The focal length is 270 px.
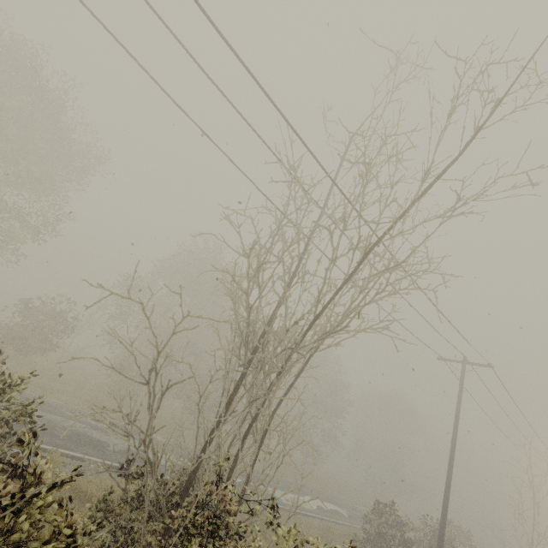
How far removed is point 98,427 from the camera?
14.9 metres

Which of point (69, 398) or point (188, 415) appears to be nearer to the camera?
point (69, 398)

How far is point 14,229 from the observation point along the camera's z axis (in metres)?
18.0

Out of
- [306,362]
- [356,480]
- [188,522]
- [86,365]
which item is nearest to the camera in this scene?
[188,522]

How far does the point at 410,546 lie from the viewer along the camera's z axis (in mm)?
14820

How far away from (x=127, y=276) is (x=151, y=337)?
712 cm

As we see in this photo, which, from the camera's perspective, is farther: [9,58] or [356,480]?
[356,480]

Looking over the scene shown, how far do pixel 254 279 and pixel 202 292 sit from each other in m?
22.9

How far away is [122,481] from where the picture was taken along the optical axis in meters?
10.9

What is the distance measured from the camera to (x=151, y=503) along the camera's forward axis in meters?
6.21

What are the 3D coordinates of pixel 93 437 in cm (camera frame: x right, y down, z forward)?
(-874, 791, 1328)

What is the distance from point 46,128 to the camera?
18969 millimetres

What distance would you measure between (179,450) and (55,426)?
8.03 m

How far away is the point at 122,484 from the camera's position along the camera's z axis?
34.9ft

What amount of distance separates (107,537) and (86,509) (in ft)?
10.0

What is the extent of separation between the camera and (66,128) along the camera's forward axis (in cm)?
2123

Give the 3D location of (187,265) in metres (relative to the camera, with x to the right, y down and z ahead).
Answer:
(-9.28, -0.88, 29.56)

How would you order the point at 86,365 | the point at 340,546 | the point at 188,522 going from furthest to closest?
the point at 86,365 > the point at 188,522 > the point at 340,546

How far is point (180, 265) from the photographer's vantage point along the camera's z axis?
104 ft

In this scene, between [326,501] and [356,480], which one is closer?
[326,501]
